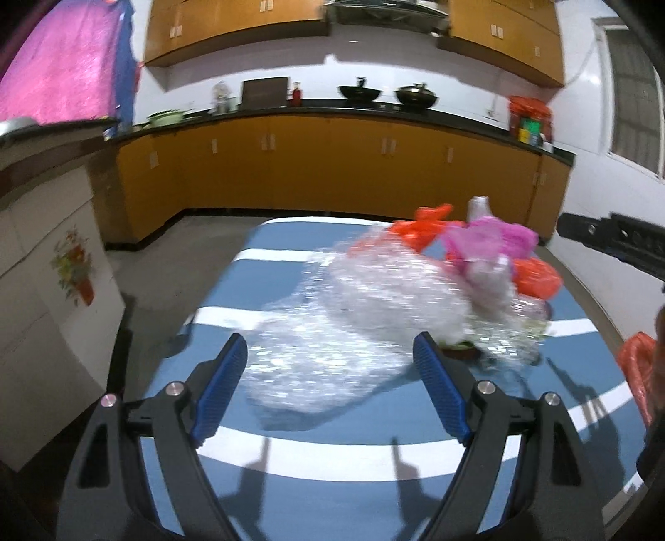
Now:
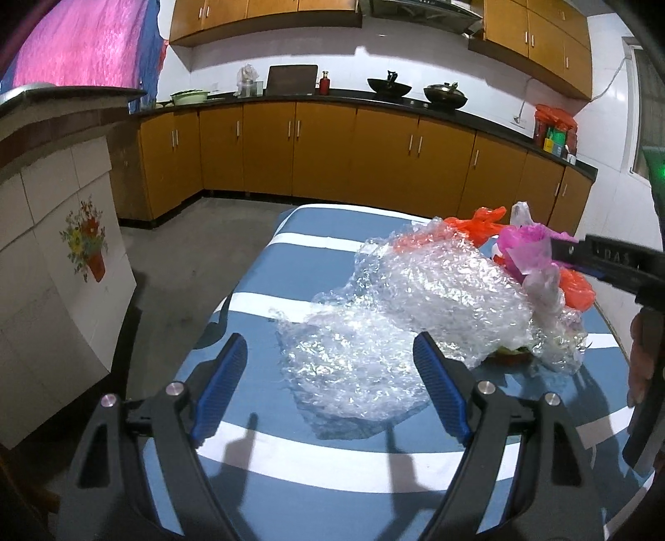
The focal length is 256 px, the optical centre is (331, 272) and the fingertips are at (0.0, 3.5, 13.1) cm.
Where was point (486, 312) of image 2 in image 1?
[418, 309]
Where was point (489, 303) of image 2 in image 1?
[422, 301]
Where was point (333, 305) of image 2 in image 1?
[281, 313]
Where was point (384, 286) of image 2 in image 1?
[325, 292]
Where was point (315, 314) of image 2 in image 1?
[263, 322]
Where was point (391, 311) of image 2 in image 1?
[334, 314]
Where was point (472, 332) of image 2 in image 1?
[408, 330]
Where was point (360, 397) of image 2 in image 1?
[295, 392]
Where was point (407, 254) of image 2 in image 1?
[346, 261]
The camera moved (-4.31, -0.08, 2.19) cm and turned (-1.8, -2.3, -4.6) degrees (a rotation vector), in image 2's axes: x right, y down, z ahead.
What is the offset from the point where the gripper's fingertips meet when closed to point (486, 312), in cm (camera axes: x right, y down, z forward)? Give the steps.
Same point in image 1: (418, 309)
Lens distortion: too large to triangulate
Depth ≈ 16.4 cm
Right of the camera ≈ 11.6 cm
Down from the camera ≈ 3.0 cm
From the fingertips = (right, down, depth) - fingertips = (11.6, 3.0, 16.4) - (0.0, 3.5, 13.1) = (11.6, -0.5, 3.3) cm
Is that point where the fingertips would close? no
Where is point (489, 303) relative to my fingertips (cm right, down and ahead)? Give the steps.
Same point in image 1: (422, 301)
Lens distortion: too large to triangulate
Depth ≈ 16.5 cm
Right of the camera ≈ 12.0 cm
Down from the camera ≈ 2.4 cm
From the fingertips = (right, down, depth) - fingertips = (12.0, 2.4, 16.5) - (0.0, 3.5, 13.1) = (12.0, -1.1, 3.4) cm
Is that point where the fingertips would close? no
